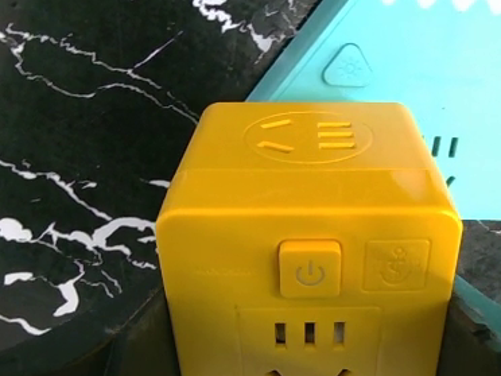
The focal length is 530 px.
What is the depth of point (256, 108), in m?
0.139
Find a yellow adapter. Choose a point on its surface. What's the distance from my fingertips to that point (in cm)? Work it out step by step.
Where the fingertips would meet: pixel (313, 272), depth ≈ 14.9 cm
Yellow adapter: pixel (310, 225), depth ≈ 9.7 cm
Forward = object depth - fingertip depth = 9.7 - 14.9 = -5.2 cm
Right of the fingertips ≈ 0.0 cm
Down from the fingertips ≈ -1.5 cm
Total distance = √(forward² + right² + down²) = √((-5.2)² + 0.0² + (-1.5)²) = 5.4 cm
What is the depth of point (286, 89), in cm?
16.8
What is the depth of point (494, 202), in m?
0.194
